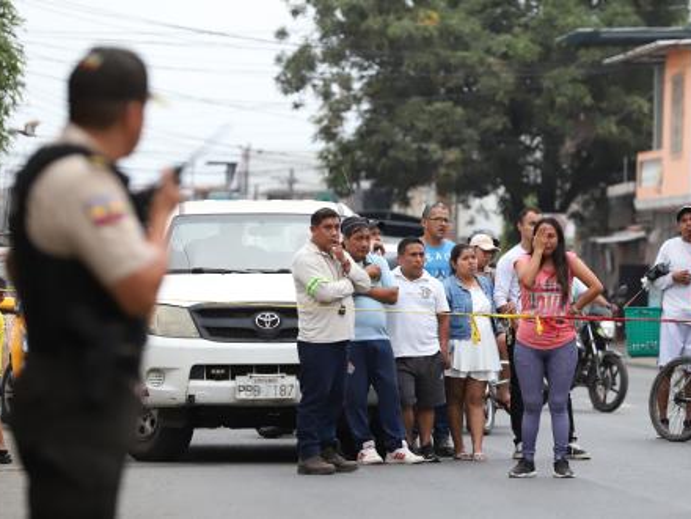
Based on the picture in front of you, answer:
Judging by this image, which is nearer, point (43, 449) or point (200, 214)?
point (43, 449)

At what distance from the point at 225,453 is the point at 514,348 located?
3.31 metres

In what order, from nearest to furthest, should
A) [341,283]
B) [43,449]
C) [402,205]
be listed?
[43,449], [341,283], [402,205]

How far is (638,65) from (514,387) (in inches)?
1708

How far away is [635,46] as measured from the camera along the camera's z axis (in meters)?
56.5

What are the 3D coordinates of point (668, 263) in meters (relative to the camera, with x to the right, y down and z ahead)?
(2.83, 0.03, 17.99)

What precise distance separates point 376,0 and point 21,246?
176 ft

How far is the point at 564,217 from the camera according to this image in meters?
59.5

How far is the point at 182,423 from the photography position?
15.1 meters

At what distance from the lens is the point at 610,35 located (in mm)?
53888

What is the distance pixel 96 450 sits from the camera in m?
4.99

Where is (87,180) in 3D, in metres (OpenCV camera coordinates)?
(-0.62, -0.19, 4.93)

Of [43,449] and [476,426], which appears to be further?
[476,426]

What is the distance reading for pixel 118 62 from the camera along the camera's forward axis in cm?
519

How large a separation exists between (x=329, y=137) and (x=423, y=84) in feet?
11.3

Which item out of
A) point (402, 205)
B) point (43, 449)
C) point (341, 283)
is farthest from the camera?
point (402, 205)

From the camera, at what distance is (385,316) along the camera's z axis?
1526 centimetres

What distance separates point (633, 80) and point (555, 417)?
46560 mm

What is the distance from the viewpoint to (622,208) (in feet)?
204

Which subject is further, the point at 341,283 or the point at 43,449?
the point at 341,283

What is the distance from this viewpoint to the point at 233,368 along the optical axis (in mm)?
14786

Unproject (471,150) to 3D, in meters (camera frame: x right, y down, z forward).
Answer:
(3.57, -3.09, 58.17)

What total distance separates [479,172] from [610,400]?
37.3 metres
